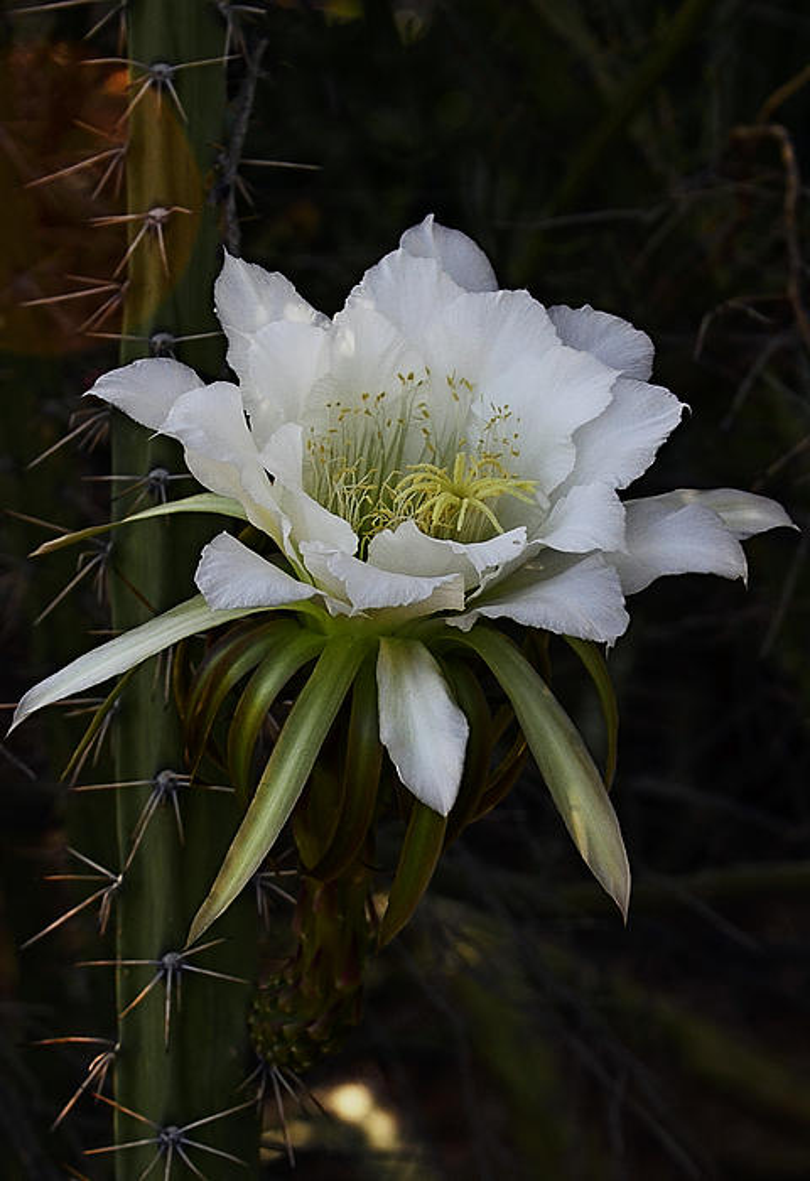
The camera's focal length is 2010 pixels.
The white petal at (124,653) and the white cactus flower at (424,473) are 0.081 m apart.
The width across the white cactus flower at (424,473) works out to 0.155 m.
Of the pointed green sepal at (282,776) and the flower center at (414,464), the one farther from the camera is the flower center.
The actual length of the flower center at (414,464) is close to 0.052 m.
